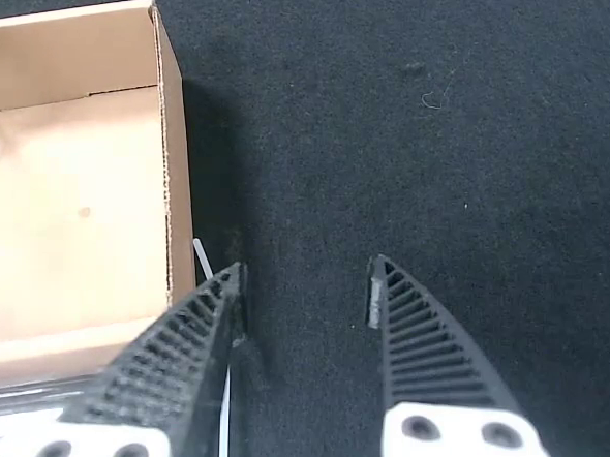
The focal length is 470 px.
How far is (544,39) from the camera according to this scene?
0.249 metres

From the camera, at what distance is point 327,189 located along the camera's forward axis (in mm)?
218

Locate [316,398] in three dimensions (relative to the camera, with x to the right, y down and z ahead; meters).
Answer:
(0.005, 0.065, 0.183)

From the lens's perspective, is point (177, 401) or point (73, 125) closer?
point (177, 401)

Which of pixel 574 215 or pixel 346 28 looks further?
pixel 346 28

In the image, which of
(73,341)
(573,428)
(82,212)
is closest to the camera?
(73,341)

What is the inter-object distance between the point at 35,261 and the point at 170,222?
0.292ft

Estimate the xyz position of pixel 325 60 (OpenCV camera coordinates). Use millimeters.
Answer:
(11, -90, 249)

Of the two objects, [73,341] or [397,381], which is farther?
[73,341]

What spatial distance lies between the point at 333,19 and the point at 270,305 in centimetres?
16.5

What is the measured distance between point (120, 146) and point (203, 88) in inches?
2.07

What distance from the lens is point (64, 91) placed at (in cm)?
23.1

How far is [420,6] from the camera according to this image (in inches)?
10.31

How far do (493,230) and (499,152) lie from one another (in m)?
0.040

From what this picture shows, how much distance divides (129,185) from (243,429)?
0.121 meters

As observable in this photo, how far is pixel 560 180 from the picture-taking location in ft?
0.708

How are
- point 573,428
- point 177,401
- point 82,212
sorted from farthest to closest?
point 82,212, point 573,428, point 177,401

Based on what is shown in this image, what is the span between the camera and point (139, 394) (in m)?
0.084

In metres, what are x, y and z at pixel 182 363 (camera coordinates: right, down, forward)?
(-0.024, 0.026, 0.092)

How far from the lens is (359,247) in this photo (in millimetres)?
206

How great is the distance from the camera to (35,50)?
0.672 feet

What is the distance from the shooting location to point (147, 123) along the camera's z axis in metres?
0.234
